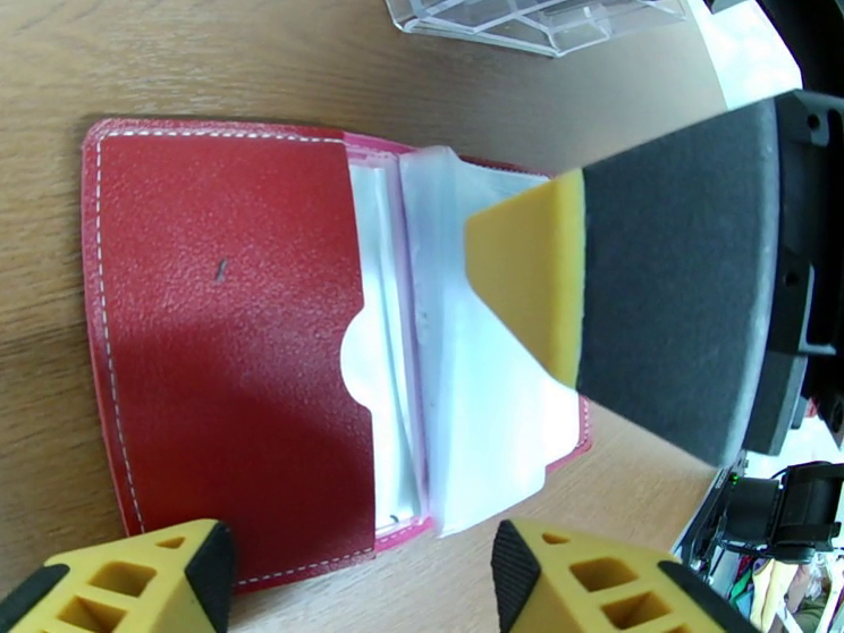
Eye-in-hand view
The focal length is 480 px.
(1) Determine whether the gripper is lined up with the card holder at (220, 363) to a tolerance of 3cm.
Solution: nope
(2) How far left/right must the TCP travel to sit in line with the pale pockets at (470, 420)?
Solution: The lateral shift required before the jaws line up with the pale pockets at (470, 420) is 2.3cm right.
(3) For the pale pockets at (470, 420), give the up-or-down offset from the gripper's boresight in the wrist image.
Solution: From the hand camera's perspective, the pale pockets at (470, 420) is offset from the gripper centerline by 0.2cm up.
(4) how far ahead along the gripper direction is the card holder at (220, 363)
Solution: Looking down the gripper's axis, the fingertips are behind the card holder at (220, 363) by 1.6cm.
(5) Along the gripper's pointing direction, would the pale pockets at (470, 420) lie beyond a 1cm advance?
Solution: yep
